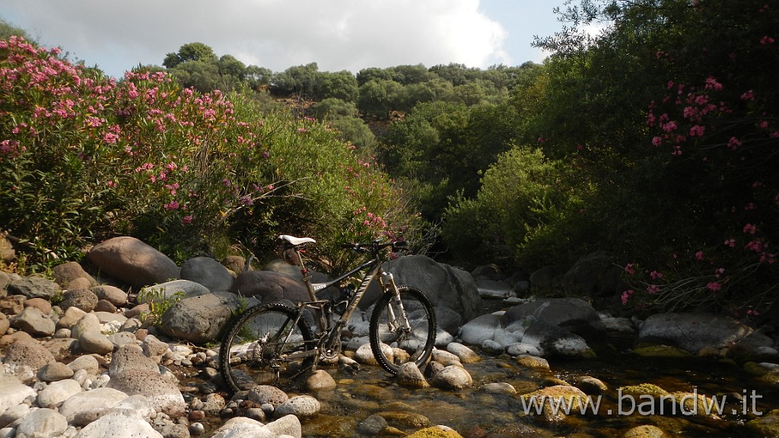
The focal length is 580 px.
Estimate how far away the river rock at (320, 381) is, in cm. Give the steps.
Opposite edges: (305, 383), (336, 383)
Actual size ≈ 31.9 cm
Size in the image = 336 - 305 = 31 px
Depth = focal length · actual size / size in the image = 580 · 31.9 / 31 = 596.8 cm
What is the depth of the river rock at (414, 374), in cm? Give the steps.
Opposite edges: (397, 382), (428, 382)
Actual size ≈ 33.6 cm
Size in the image = 428 - 397 = 31 px
Depth = focal length · actual size / size in the image = 580 · 33.6 / 31 = 628.6 cm
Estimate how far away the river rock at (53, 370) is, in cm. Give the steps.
Opposite edges: (37, 377), (73, 371)
Actual size ≈ 33.9 cm
Size in the image = √((73 - 37)² + (377 - 371)²) = 36 px
Depth = focal length · actual size / size in the image = 580 · 33.9 / 36 = 546.2 cm
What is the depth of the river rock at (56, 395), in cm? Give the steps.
Opposite edges: (37, 404), (76, 381)
Actual size ≈ 38.7 cm
Size in the image = √((76 - 37)² + (404 - 381)²) = 45 px
Depth = focal length · actual size / size in the image = 580 · 38.7 / 45 = 498.8 cm
